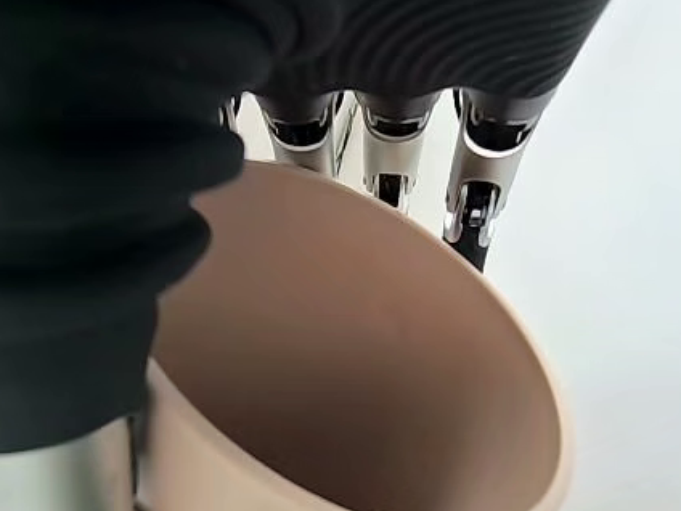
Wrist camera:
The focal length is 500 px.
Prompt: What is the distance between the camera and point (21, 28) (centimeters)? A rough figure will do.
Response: 4 centimeters

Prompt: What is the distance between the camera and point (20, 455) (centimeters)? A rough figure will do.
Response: 6 centimeters

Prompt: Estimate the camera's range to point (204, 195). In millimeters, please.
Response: 125 millimeters

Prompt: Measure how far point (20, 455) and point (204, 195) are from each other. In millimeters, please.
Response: 76 millimeters

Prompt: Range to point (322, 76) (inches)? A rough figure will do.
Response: 3 inches

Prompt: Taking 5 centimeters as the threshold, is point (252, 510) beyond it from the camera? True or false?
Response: true

